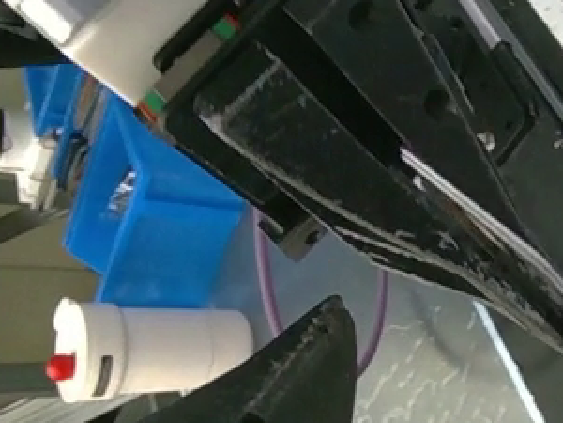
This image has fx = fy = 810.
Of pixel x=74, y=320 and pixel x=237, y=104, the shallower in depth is pixel x=237, y=104.
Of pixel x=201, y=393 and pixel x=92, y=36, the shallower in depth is pixel x=201, y=393.
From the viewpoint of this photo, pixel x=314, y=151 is 0.198 m away.
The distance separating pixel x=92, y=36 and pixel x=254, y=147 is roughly 0.041 m.
